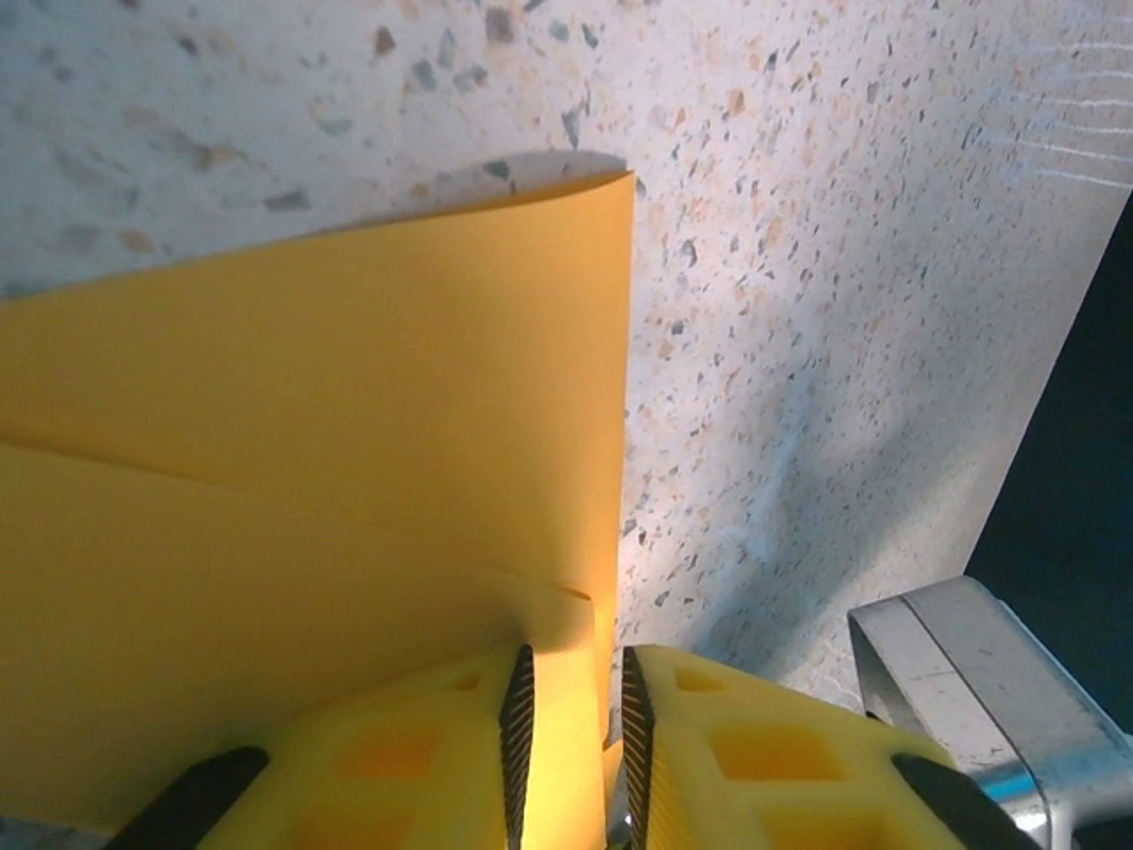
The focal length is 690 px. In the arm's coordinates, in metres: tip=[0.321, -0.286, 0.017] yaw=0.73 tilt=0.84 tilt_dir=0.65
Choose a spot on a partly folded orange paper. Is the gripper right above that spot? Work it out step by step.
Partly folded orange paper: at (354, 408)
Spot straight below the gripper: (545, 654)
Offset right in the picture ≈ -0.020 m
Offset up in the picture ≈ 0.047 m
Picture right, in the arm's axes = (cos(yaw), sin(yaw)) = (cos(0.73), sin(0.73)) = (0.745, 0.667)
Picture up, in the arm's axes = (-sin(yaw), cos(yaw)) = (-0.667, 0.745)
Move = offset right · picture right + offset up · picture up = -0.020 · (0.745, 0.667) + 0.047 · (-0.667, 0.745) = (-0.046, 0.022) m
New position = tip + move = (0.321, -0.286) + (-0.046, 0.022) = (0.275, -0.264) m
Length of the move = √((-0.046)² + 0.022²) = 0.051 m
Lined up (within 0.02 m)? 0.051 ≥ 0.02, so no
